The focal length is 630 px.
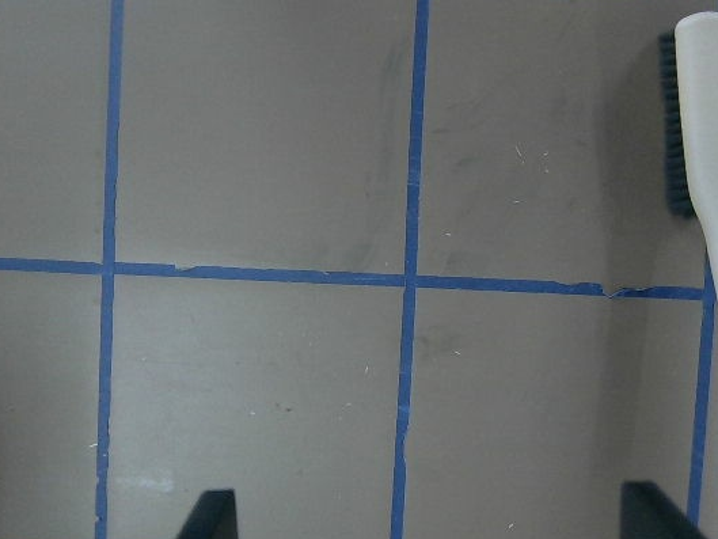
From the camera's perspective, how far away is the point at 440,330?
1.651 feet

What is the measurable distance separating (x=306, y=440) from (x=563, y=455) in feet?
0.684

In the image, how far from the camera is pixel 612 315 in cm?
49.5

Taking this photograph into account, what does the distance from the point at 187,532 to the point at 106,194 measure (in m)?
0.438

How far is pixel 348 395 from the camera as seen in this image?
51.0cm

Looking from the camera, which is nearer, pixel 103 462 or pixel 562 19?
pixel 562 19

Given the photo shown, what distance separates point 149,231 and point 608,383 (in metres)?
0.388

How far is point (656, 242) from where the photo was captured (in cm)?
49.0

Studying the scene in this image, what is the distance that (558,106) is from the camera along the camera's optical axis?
49.0 cm

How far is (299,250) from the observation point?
507 millimetres

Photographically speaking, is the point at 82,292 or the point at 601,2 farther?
the point at 82,292

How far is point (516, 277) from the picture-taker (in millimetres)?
498

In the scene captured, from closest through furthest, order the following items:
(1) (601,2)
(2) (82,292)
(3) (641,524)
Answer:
(3) (641,524)
(1) (601,2)
(2) (82,292)

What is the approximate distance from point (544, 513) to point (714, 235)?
253 millimetres

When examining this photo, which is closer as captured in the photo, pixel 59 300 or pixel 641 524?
pixel 641 524

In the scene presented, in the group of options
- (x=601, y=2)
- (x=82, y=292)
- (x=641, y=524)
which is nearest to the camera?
(x=641, y=524)

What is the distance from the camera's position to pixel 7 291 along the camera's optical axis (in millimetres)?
522

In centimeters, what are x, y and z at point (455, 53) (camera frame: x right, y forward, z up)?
(7.6, 49.3, 16.9)

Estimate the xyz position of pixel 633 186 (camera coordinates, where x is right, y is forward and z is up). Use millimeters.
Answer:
(215, 490, 65)

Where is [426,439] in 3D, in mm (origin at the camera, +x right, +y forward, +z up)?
(55, 508, -137)

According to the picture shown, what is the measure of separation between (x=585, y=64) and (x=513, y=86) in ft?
0.190

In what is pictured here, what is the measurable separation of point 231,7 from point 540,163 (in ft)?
0.897

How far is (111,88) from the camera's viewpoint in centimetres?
50.9
